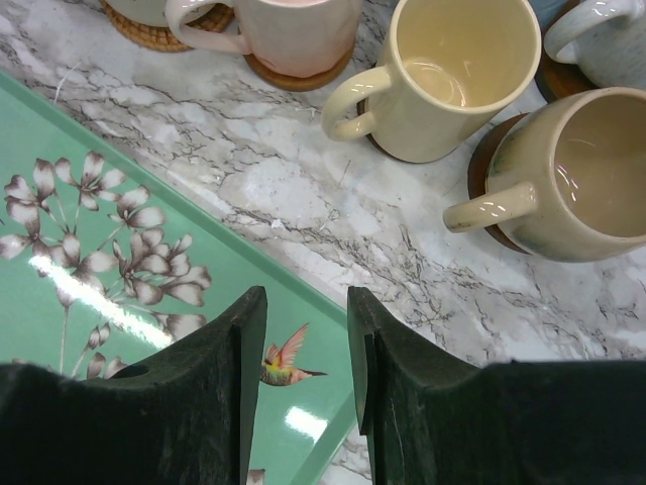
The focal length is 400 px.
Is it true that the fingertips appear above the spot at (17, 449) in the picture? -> yes
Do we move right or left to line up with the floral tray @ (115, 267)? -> left
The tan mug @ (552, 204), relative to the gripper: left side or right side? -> right
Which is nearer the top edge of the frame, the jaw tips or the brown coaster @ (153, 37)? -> the brown coaster @ (153, 37)
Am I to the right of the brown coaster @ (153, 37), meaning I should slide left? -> yes
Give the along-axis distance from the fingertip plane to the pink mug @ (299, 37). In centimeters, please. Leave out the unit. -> 16.8
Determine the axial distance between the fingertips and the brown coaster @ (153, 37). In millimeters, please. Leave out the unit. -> 230
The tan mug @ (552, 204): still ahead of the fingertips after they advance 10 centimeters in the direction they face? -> no
